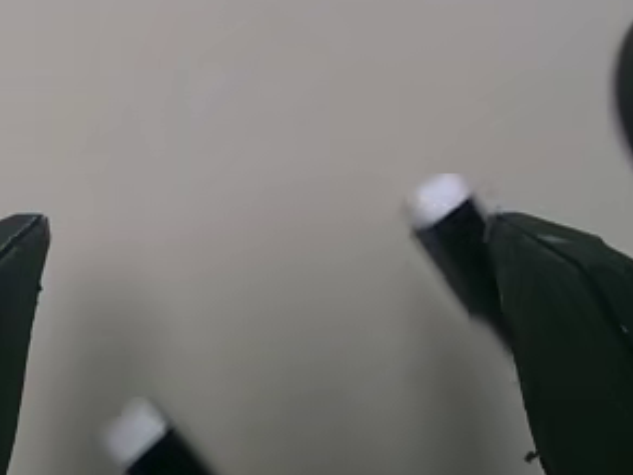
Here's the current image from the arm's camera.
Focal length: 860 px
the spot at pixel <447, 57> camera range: 19.8 cm
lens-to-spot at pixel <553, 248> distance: 11.1 cm
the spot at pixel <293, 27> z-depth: 18.7 cm
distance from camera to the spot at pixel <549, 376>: 11.0 cm
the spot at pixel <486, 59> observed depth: 20.2 cm
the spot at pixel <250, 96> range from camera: 18.1 cm
